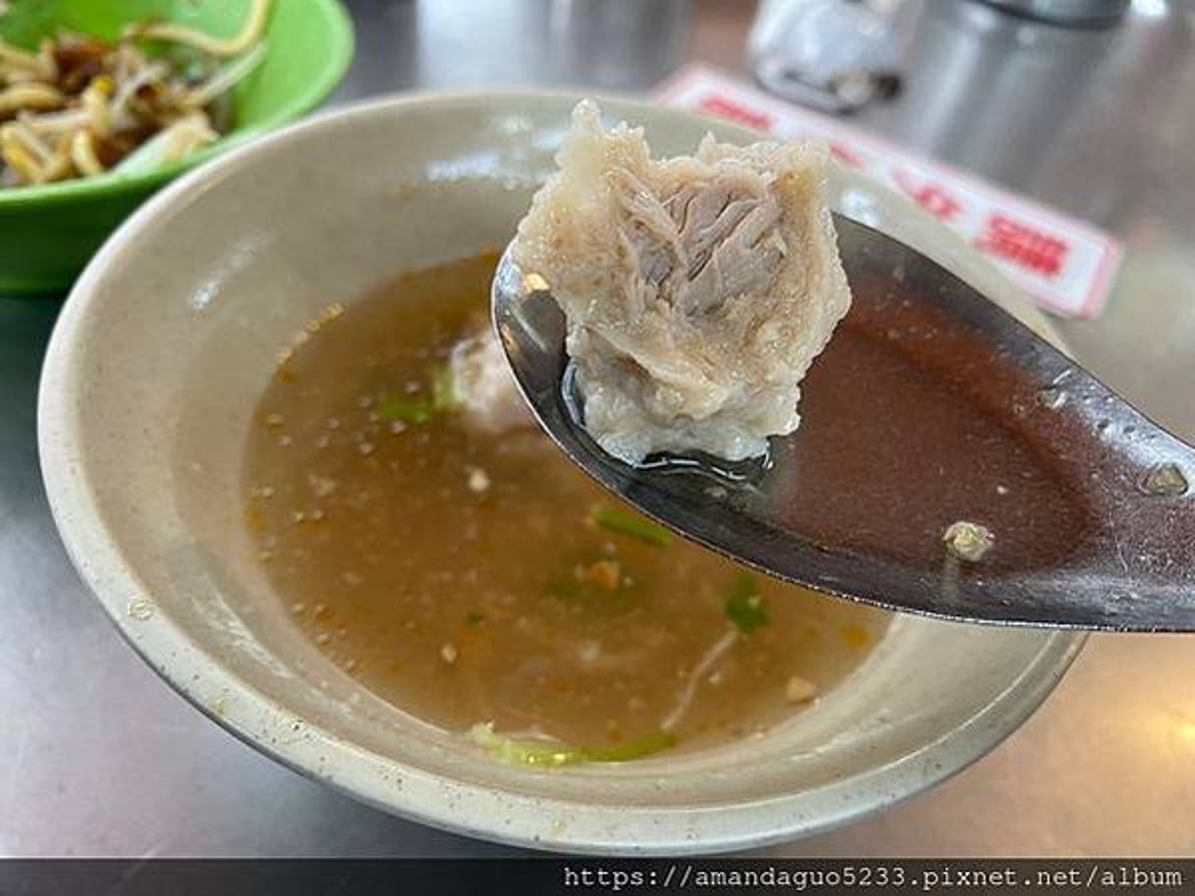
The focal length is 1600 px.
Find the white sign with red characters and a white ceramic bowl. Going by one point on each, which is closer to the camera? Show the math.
White sign with red characters: at (940, 190), depth ≈ 34.5 cm
White ceramic bowl: at (232, 629), depth ≈ 19.9 cm
Compare the depths: 19.9 < 34.5
Answer: white ceramic bowl
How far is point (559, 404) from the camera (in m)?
0.22
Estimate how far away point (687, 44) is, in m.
0.41
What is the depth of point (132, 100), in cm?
30.4
